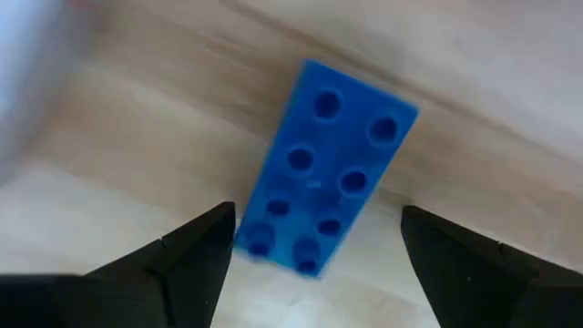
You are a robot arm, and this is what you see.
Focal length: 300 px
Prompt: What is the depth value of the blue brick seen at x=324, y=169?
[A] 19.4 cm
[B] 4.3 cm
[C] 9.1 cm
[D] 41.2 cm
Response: C

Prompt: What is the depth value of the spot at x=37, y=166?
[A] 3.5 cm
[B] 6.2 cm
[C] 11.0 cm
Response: C

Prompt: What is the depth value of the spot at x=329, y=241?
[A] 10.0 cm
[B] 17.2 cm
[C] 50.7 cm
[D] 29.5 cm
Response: A

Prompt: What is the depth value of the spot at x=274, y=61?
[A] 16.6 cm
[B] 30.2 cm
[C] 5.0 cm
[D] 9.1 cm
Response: D

